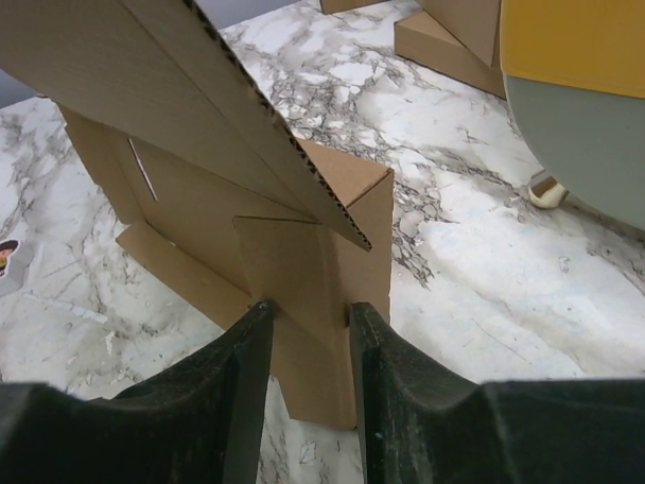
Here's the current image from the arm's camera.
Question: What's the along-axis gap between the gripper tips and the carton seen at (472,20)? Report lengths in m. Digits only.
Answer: 0.287

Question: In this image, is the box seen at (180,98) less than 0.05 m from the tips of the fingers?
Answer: Nope

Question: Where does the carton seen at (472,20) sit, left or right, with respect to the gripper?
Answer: right

